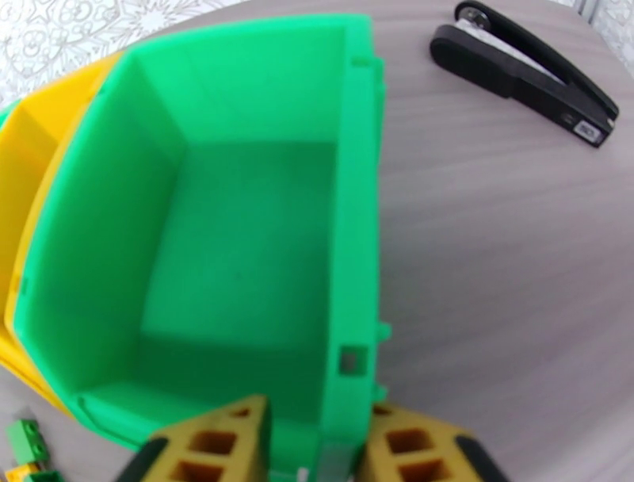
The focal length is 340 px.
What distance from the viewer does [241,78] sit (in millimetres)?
139

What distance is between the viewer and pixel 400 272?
150 mm

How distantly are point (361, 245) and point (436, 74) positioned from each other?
179 mm

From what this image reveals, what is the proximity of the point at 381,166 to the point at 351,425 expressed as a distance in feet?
0.45

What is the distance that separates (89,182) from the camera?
10.8cm

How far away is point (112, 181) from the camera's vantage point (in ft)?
0.41

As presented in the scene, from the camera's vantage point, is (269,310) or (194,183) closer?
(269,310)

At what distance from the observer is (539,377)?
4.80 inches

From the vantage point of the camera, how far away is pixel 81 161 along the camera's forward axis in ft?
0.33

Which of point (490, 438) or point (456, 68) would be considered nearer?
point (490, 438)

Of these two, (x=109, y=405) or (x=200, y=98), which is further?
(x=200, y=98)

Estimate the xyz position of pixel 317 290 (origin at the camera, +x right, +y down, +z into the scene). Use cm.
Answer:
(0.1, 2.1, 15.0)

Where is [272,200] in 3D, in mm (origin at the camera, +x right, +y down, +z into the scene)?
(-22, -22, 167)

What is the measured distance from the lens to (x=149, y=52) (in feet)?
0.40

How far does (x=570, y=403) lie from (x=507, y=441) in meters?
0.04

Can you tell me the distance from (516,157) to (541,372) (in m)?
0.12

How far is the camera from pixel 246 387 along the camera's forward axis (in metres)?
0.14

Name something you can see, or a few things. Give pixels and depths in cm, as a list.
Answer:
- black stapler [526,70]: 15.5 cm
